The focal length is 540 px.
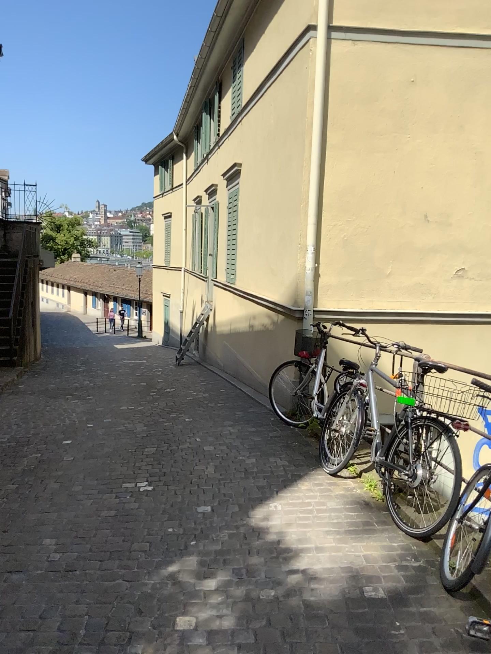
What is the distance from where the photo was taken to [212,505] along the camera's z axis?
11.9ft

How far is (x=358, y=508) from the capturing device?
11.7 feet

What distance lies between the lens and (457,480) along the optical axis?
2982 mm

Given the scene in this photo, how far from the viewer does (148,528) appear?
129 inches

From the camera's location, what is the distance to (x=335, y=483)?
4.00 m

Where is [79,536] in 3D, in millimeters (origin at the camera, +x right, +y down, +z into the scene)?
(-980, 1240, 3193)

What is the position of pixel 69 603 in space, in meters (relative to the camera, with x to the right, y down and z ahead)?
(-0.82, 1.29, 2.53)

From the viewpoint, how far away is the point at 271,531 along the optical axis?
3.23 meters

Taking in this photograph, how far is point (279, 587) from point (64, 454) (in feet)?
8.81

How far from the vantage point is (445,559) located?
279 centimetres

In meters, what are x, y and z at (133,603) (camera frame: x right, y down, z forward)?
(-0.53, 1.29, 2.52)

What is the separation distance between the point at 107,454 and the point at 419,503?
8.55ft

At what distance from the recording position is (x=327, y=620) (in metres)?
2.36

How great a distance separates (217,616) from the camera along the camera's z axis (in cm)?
241
